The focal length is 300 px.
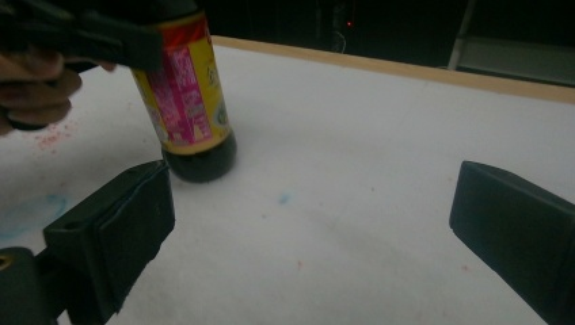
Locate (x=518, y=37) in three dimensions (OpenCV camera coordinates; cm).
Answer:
(100.7, -54.4, 127.2)

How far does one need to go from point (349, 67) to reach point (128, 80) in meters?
0.338

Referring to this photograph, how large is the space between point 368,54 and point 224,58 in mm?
1694

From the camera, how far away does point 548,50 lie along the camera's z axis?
48.35 inches

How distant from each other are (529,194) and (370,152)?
21.1cm

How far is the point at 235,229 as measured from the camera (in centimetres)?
21.8

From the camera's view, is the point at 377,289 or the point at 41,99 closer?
the point at 377,289

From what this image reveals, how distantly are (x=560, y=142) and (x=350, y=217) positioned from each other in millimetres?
224

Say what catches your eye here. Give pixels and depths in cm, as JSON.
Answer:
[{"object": "bottle", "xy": [193, 95], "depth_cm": 21.0}]

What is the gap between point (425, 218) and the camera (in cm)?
21.5

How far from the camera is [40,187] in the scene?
0.269 metres

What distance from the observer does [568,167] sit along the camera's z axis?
0.818ft

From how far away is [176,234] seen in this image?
218 mm

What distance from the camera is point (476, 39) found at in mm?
1392

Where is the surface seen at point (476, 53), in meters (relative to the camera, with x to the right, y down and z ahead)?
(0.919, -0.528, 1.418)

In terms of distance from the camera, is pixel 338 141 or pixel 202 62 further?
pixel 338 141

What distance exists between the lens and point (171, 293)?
0.183m

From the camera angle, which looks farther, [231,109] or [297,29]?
[297,29]
